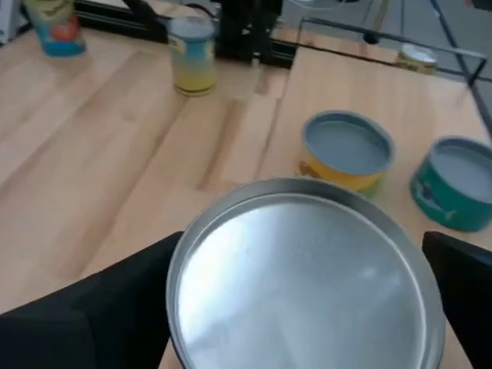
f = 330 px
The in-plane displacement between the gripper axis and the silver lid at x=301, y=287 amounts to 0.5 centimetres to the left and 0.4 centimetres down.
